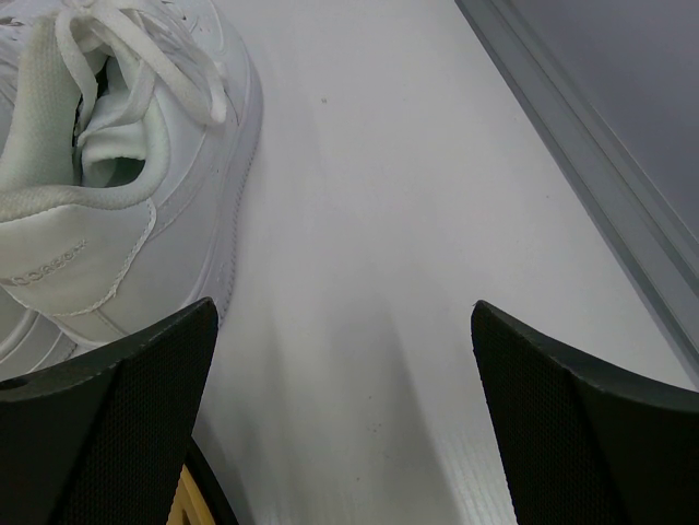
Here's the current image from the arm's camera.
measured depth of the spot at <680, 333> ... 236 millimetres
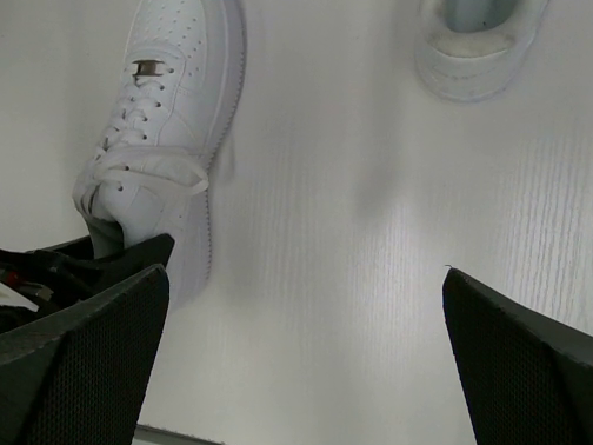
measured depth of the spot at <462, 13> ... 299 millimetres
